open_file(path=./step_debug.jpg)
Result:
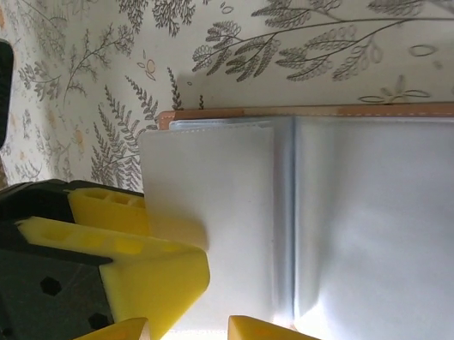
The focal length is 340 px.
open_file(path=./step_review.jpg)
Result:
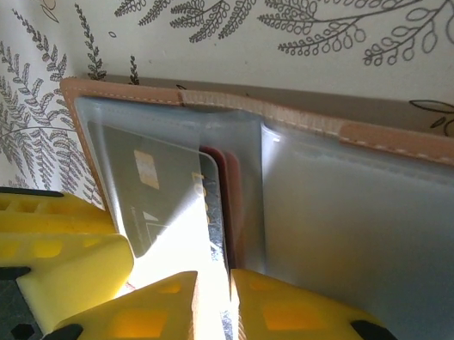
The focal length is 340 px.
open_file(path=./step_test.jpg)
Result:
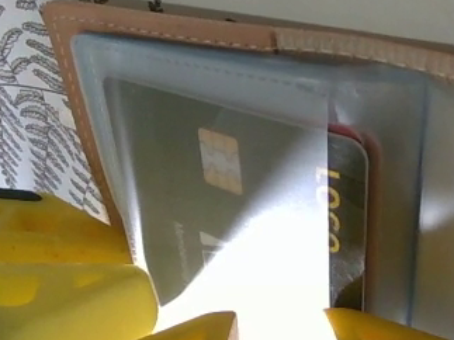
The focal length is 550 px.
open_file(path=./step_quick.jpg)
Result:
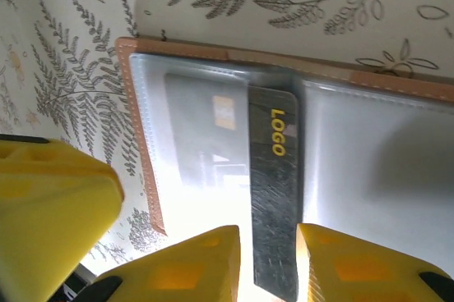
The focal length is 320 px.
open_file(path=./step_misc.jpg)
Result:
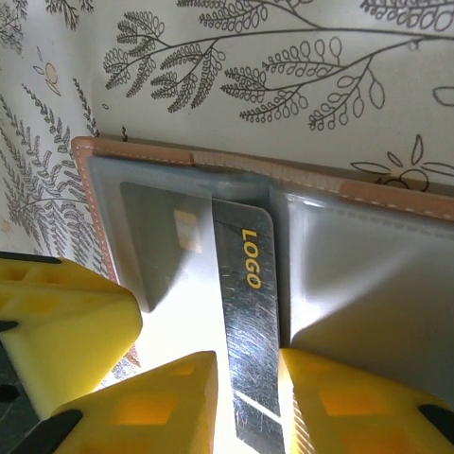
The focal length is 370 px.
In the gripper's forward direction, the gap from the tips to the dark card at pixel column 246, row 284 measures 16 mm.
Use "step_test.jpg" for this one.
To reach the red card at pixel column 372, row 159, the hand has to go right.
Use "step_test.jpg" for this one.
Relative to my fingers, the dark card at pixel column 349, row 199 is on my right.
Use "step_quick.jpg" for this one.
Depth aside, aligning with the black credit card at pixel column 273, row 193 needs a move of 2 mm right and 2 mm up.
